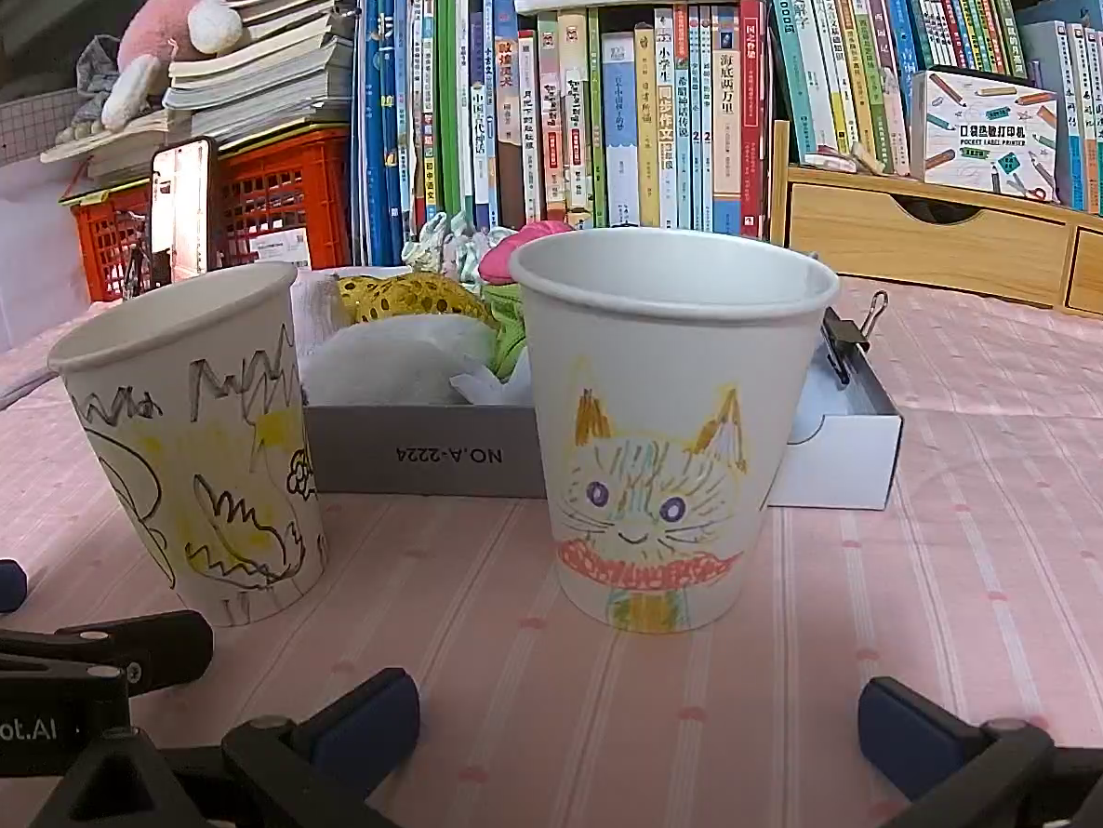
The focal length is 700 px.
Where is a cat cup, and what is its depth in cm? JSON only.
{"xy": [662, 427], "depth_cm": 13.9}
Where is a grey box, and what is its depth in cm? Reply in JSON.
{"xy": [430, 455], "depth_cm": 21.9}
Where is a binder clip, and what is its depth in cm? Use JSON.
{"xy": [848, 334], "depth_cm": 27.7}
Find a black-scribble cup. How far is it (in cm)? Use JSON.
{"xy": [197, 446], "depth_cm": 14.2}
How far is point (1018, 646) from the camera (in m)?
0.169
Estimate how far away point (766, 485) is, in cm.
16.3
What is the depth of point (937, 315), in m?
0.427
